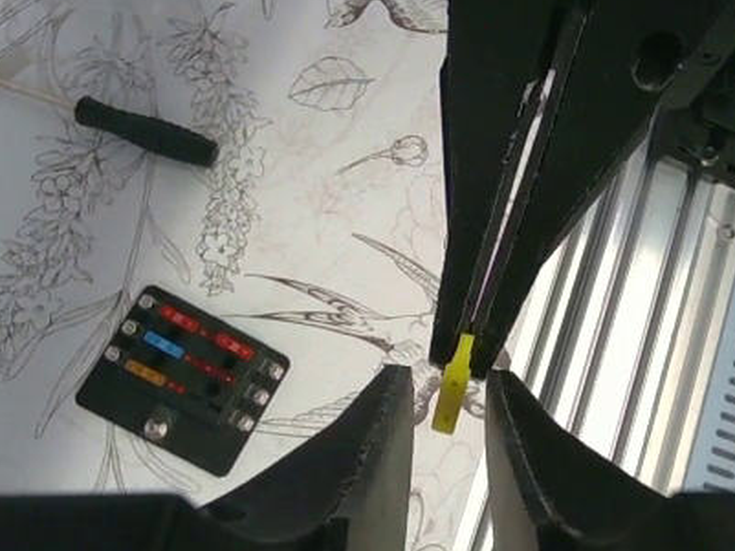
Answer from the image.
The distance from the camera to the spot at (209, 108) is 41.5 centimetres.
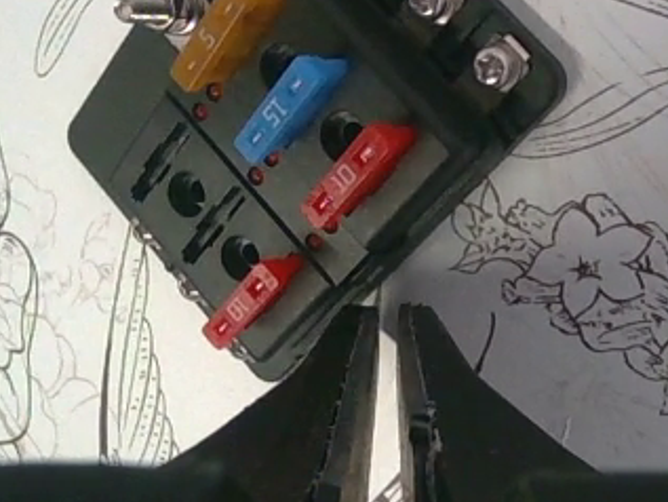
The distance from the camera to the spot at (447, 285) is 14.9 centimetres.
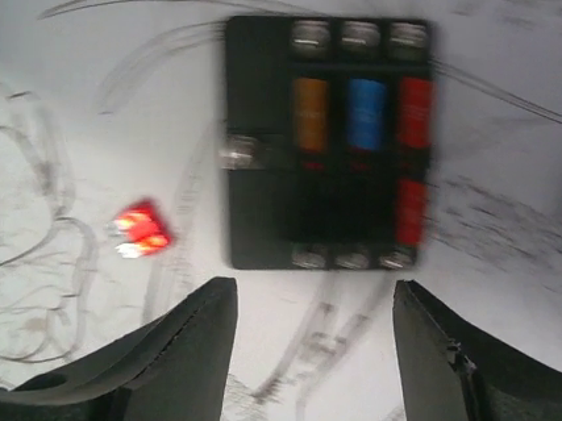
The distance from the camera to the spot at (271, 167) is 17.5 centimetres.
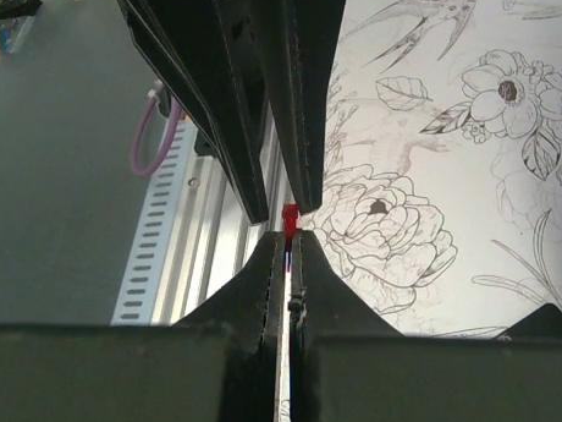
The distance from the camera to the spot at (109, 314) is 43.0 centimetres.
